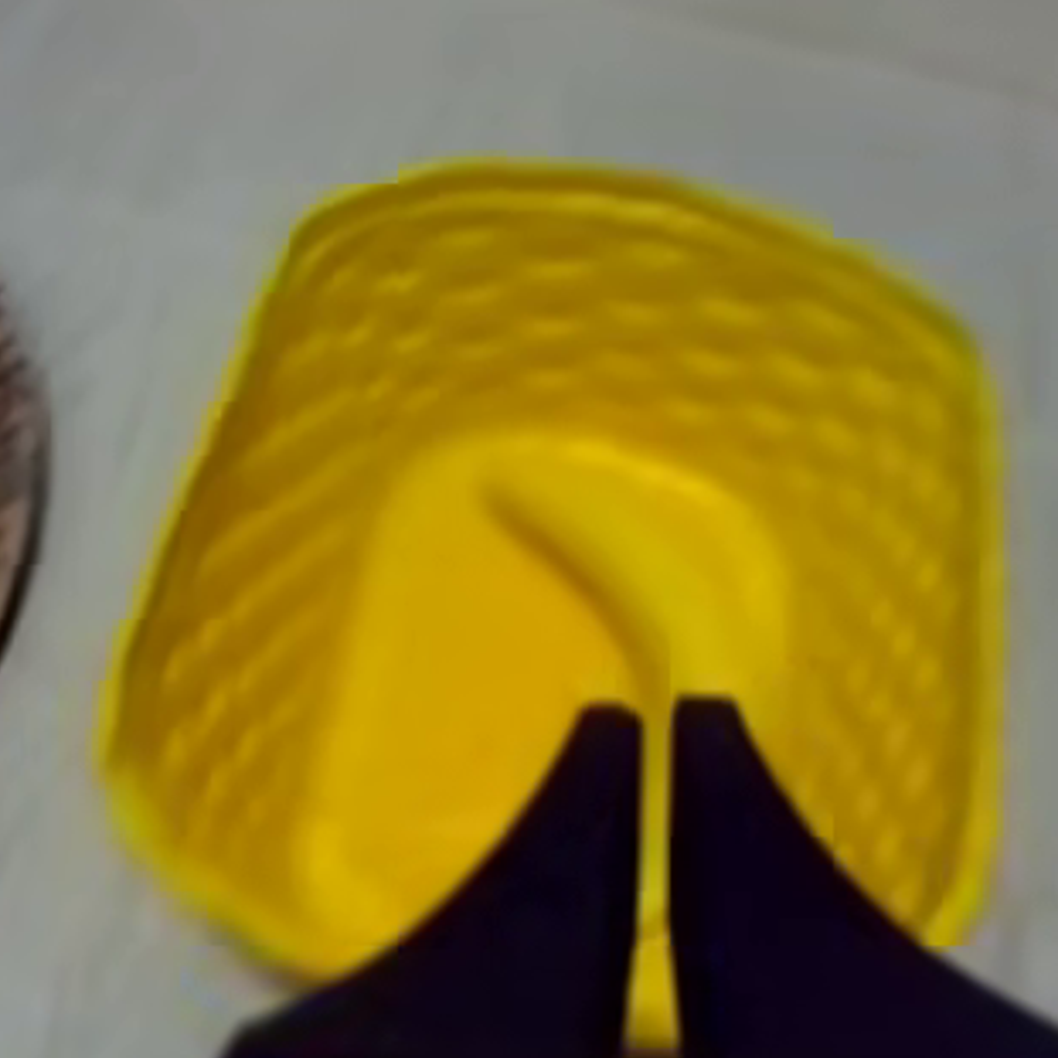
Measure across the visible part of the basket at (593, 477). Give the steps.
Real size ~ 17.7 cm
Opposite edges: (178, 512), (997, 684)
Apparent size = sqrt((997 - 178)**2 + (684 - 512)**2) = 837 px
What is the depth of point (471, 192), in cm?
33.0
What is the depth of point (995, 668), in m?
0.27
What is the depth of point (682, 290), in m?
0.36
